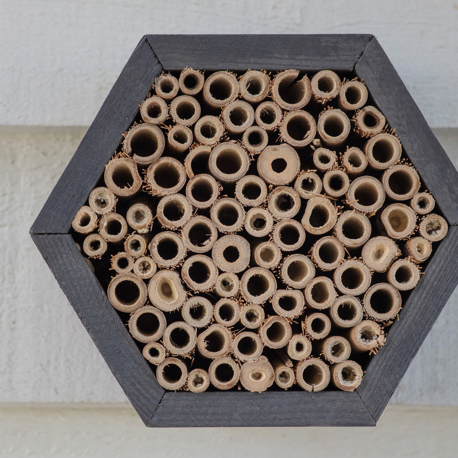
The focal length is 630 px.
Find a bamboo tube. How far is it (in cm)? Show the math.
Location: (166, 290)
Endpoints: (160, 270), (173, 310)
Apparent span = √((173 - 160)² + (310 - 270)²) = 42 px
Physical span ≈ 1.7 cm
Depth = focal length × physical span / apparent span = 630 × 1.7 / 42 = 25.5 cm
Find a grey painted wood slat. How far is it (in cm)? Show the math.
Location: (100, 322)
Endpoints: (44, 234), (154, 408)
Apparent span = √((154 - 44)² + (408 - 234)²) = 206 px
Physical span ≈ 8.3 cm
Depth = focal length × physical span / apparent span = 630 × 8.3 / 206 = 25.4 cm
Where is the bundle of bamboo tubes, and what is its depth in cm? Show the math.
Location: (259, 230)
Endpoints: (75, 233), (446, 227)
Apparent span = √((446 - 75)² + (233 - 227)²) = 371 px
Physical span ≈ 15.4 cm
Depth = focal length × physical span / apparent span = 630 × 15.4 / 371 = 26.2 cm
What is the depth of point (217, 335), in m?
0.26
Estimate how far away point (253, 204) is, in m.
0.26
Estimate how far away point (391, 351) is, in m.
0.26
